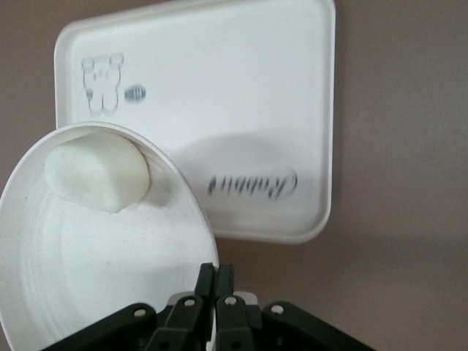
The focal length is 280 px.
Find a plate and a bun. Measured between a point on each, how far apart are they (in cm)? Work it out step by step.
Plate: at (81, 278), depth ≈ 21.1 cm
Bun: at (97, 176), depth ≈ 15.6 cm
Gap across the image ≈ 8.6 cm
Depth gap = 21.1 - 15.6 = 5.5 cm
Distance = √(gap across the image² + depth gap²) = √(8.6² + 5.5²) = 10.2 cm
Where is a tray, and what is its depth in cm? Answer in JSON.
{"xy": [241, 110], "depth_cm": 26.2}
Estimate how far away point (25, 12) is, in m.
0.351
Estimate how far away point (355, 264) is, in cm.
24.2
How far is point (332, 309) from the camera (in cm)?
25.0
